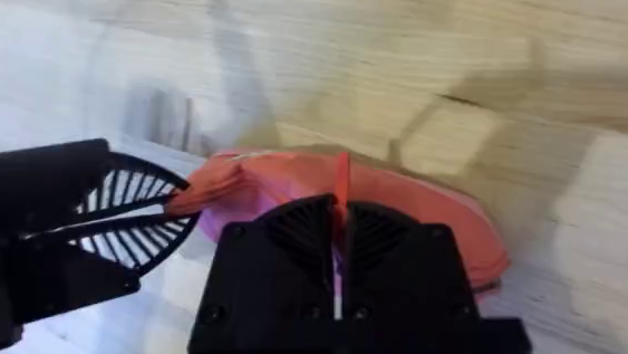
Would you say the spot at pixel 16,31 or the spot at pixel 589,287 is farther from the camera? The spot at pixel 16,31.
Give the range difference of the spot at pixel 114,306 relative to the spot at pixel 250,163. Roughly 0.167 m.
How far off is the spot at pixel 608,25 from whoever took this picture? Roughly 0.230 m.
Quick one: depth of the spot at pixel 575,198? Roughly 0.246 m.
